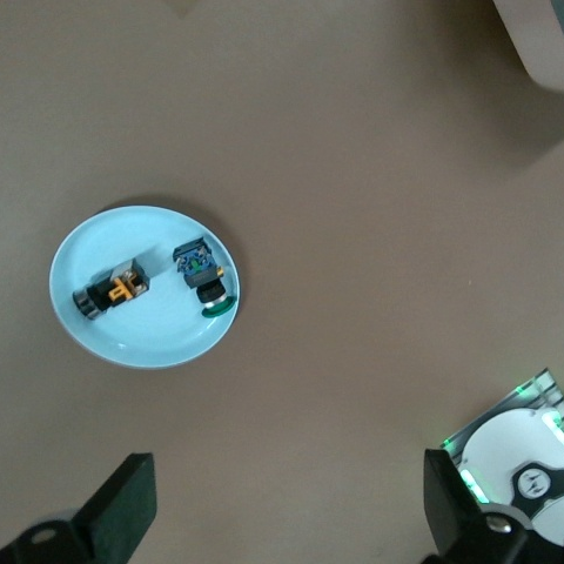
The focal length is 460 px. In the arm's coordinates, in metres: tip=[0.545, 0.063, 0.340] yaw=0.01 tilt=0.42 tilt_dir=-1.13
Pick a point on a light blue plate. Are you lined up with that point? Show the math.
Light blue plate: at (159, 329)
Going straight down, the gripper lands at: (247, 200)
Gap right in the picture ≈ -0.110 m
Gap up in the picture ≈ -0.138 m
Picture right, in the arm's axes = (cos(yaw), sin(yaw)) = (cos(0.01), sin(0.01)) = (1.000, 0.010)
Picture up, in the arm's axes = (-sin(yaw), cos(yaw)) = (-0.010, 1.000)
Move = gap right × picture right + gap up × picture up = -0.110 × (1.000, 0.010) + (-0.138) × (-0.010, 1.000) = (-0.109, -0.139) m
New position = tip + move = (0.545, 0.063) + (-0.109, -0.139) = (0.436, -0.076) m
Length of the move = √((-0.109)² + (-0.139)²) = 0.177 m
Lined up (within 0.02 m)? 0.177 ≥ 0.02, so no
